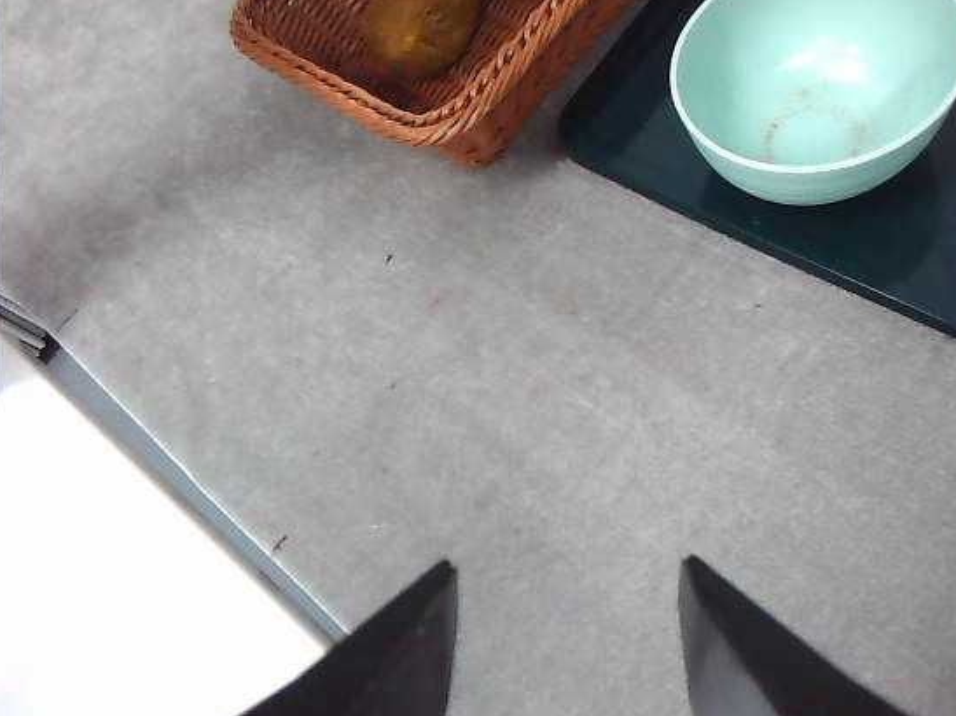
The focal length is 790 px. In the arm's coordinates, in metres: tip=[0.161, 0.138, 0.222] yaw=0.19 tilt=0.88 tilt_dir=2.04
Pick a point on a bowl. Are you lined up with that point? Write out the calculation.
Bowl: at (820, 84)
Where the gripper would land if it went straight down: (730, 708)
Gap right in the image: about 0.068 m
Gap up in the image: about 0.279 m
Image right, in the arm's axes = (cos(yaw), sin(yaw)) = (cos(0.19), sin(0.19)) = (0.982, 0.189)
Image up, in the arm's axes = (-sin(yaw), cos(yaw)) = (-0.189, 0.982)
Move = gap right * image right + gap up * image up = 0.068 * (0.982, 0.189) + 0.279 * (-0.189, 0.982) = (0.014, 0.287) m
Target = tip + move = (0.161, 0.138) + (0.014, 0.287) = (0.175, 0.425) m
Length of the move = sqrt(0.014^2 + 0.287^2) = 0.287 m
Lined up (within 0.02 m)? 0.287 >= 0.02, so no
